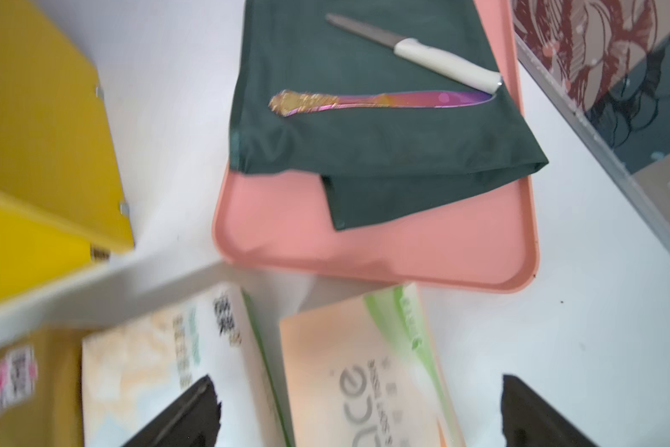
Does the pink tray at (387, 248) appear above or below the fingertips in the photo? above
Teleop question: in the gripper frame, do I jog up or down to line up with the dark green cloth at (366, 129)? up
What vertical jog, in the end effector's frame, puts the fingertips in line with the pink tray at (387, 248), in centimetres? down: 3.4
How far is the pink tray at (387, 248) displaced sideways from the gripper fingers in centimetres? right: 2.6
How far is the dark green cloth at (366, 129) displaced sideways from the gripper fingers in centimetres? right: 0.8
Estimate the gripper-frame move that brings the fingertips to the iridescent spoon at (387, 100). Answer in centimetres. right: 3.0, up: 6.6, forward: 24.1
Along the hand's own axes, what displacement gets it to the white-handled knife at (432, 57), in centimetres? right: 7.6, up: 10.2, forward: 26.9
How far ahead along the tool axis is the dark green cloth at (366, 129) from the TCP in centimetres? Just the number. 21.5
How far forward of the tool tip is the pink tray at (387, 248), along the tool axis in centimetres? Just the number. 14.6
